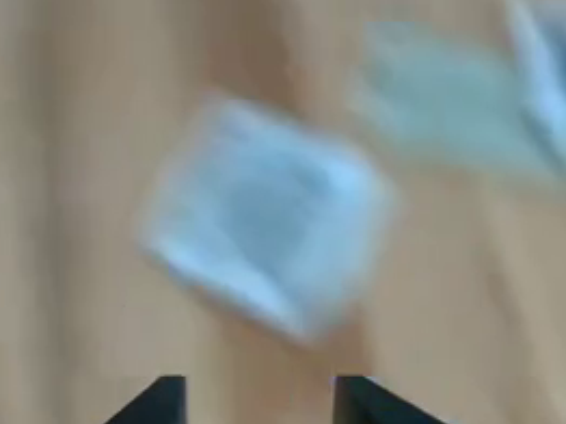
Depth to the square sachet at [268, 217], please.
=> 20.0 centimetres
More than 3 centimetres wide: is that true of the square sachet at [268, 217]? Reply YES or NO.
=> YES
